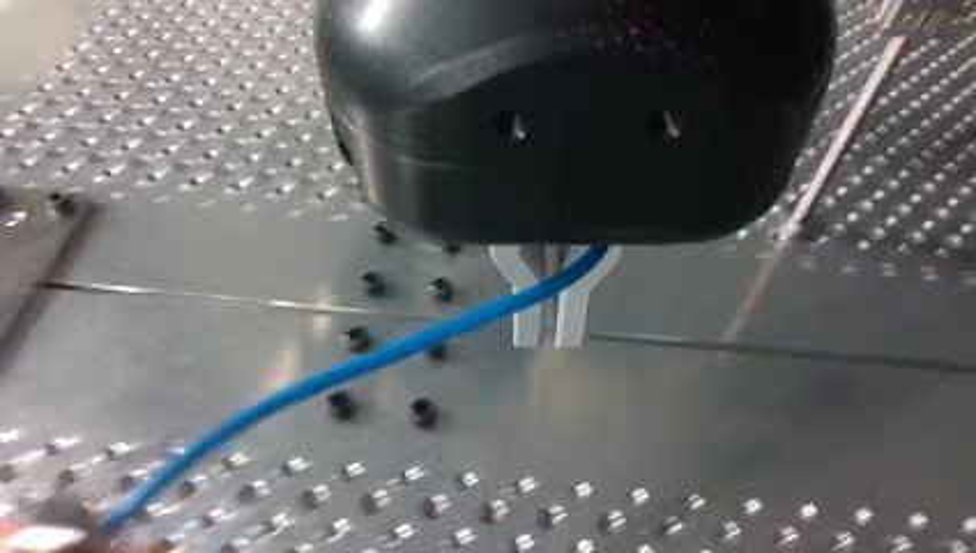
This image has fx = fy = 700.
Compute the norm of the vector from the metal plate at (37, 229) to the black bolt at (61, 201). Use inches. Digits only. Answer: 0.6
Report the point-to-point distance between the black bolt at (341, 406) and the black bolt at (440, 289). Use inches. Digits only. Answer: 2.8
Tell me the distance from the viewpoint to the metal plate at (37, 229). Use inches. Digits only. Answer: 11.7
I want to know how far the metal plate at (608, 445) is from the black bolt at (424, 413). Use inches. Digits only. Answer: 2.7
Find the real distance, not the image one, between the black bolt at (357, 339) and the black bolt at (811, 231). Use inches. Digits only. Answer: 8.9
